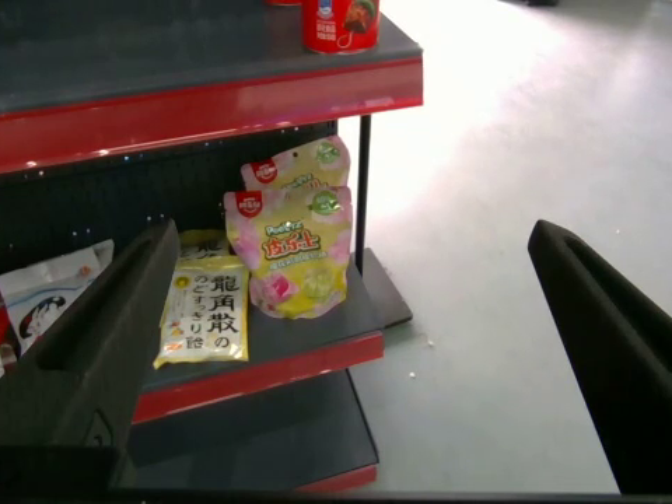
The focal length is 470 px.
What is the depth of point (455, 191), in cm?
181.6
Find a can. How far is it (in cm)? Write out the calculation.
Position in the image: (340, 21)
Endpoints: (303, 26), (378, 26)
Apparent size = 378 − 303 = 75 px
True size ≈ 6.1 cm
Depth = focal length × true size ÷ apparent size = 470 × 6.1 ÷ 75 = 38.2 cm
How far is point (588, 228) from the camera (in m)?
1.696
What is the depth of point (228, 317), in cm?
69.0
